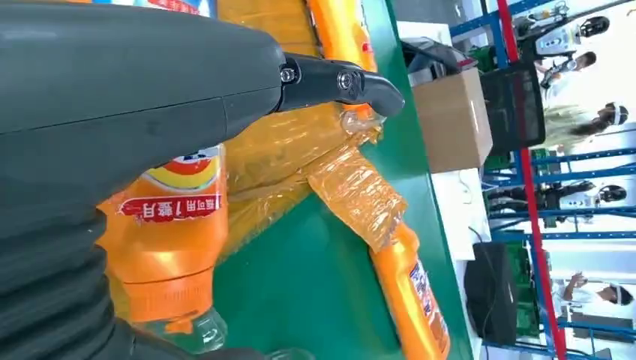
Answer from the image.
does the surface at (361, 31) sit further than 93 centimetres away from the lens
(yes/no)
No
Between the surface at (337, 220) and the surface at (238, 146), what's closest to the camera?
The surface at (238, 146)
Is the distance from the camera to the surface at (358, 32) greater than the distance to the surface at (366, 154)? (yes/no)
No
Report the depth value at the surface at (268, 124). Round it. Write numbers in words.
Thirty-six centimetres
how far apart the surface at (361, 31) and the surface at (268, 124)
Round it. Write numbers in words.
Eighteen centimetres
